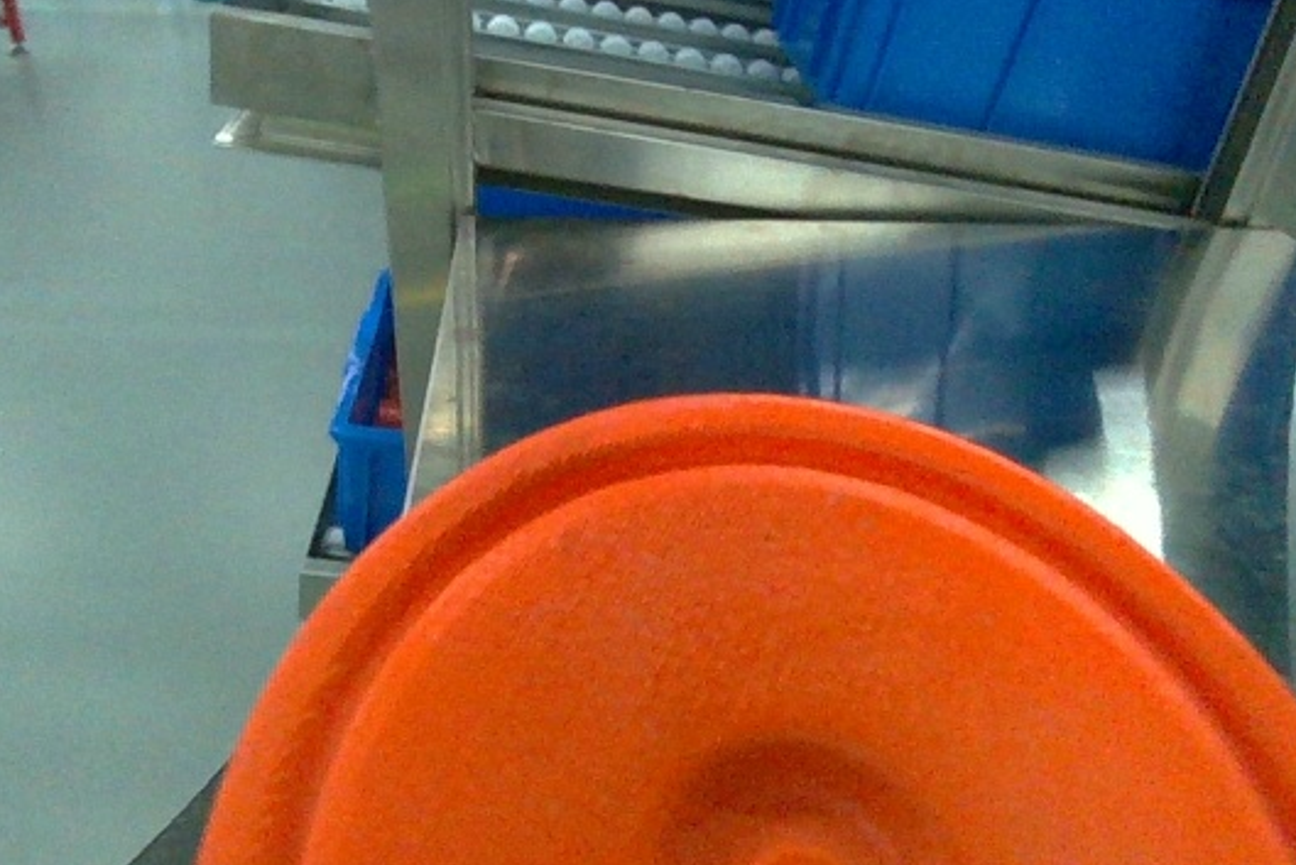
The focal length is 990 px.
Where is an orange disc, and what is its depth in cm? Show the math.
Location: (790, 682)
Opposite edges: (282, 660), (1262, 660)
Size in pixels = 1262 - 282 = 980 px
Actual size ≈ 7.7 cm
Depth = focal length * actual size / size in pixels = 990 * 7.7 / 980 = 7.8 cm
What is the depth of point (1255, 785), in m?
0.07
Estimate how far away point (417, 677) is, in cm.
7.8
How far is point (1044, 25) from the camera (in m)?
0.76
